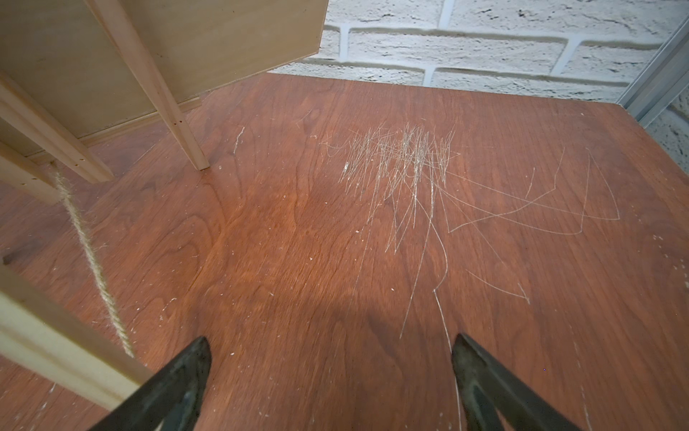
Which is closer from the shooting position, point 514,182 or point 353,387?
point 353,387

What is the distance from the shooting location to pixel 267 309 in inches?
6.82

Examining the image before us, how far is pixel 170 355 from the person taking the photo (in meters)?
0.16

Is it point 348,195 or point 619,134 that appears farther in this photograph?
point 619,134

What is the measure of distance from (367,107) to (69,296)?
0.35m

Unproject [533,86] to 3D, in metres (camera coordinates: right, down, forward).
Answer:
(0.301, -0.174, 0.361)

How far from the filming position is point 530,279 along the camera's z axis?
18.2 cm

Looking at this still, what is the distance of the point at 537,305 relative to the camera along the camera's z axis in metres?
0.17

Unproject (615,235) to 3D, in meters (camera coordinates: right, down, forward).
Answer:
(0.239, 0.019, 0.204)

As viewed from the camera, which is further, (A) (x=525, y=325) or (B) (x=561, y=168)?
(B) (x=561, y=168)

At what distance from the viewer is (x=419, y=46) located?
362 mm

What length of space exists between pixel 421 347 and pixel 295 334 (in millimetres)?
83

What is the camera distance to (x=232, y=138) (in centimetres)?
29.8

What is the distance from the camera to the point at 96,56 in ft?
0.51

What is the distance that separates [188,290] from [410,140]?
0.872 ft

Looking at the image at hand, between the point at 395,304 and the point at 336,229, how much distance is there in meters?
0.07

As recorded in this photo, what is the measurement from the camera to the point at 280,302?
0.577 ft
